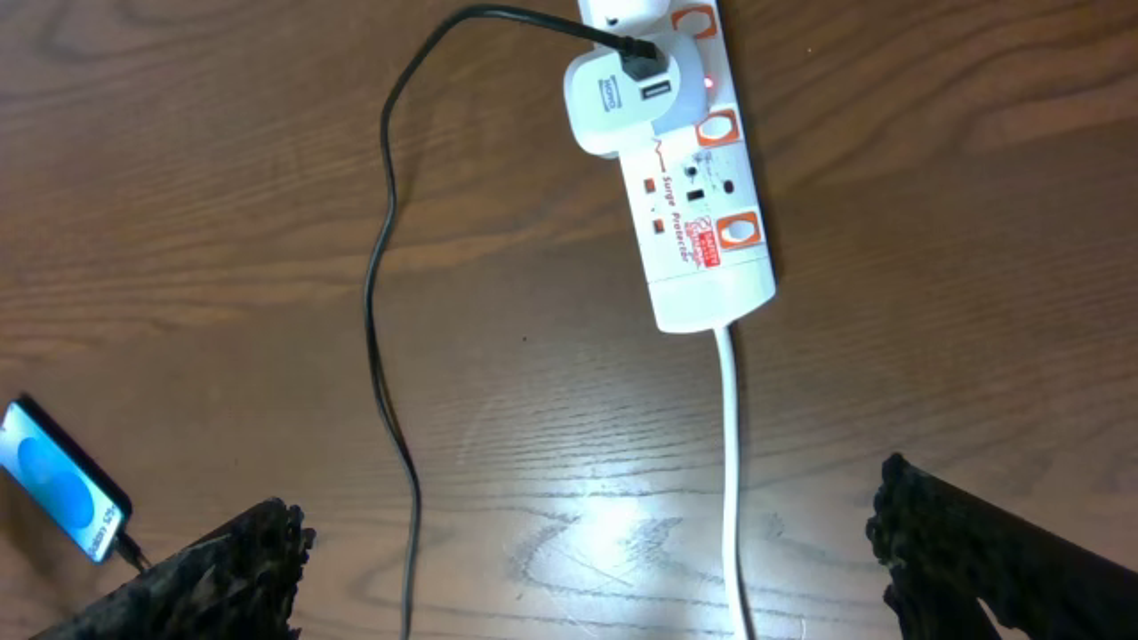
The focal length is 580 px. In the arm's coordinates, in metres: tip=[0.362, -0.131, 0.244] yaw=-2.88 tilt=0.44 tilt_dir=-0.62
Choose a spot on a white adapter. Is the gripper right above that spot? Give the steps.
White adapter: pixel (616, 95)
Spot straight below the gripper: (690, 336)
Error right in the image ≈ -0.031 m
Error up in the image ≈ 0.122 m
Image right, in the arm's axes = (cos(yaw), sin(yaw)) = (cos(-2.88), sin(-2.88)) = (-0.966, -0.259)
Image up, in the arm's axes = (-sin(yaw), cos(yaw)) = (0.259, -0.966)
Move = error right · image right + error up · image up = -0.031 · (-0.966, -0.259) + 0.122 · (0.259, -0.966) = (0.062, -0.110) m
Target = tip + move = (0.362, -0.131) + (0.062, -0.110) = (0.424, -0.241) m
Length of the move = √(0.062² + (-0.110)²) = 0.126 m
Lined up (within 0.02 m)? 0.126 ≥ 0.02, so no
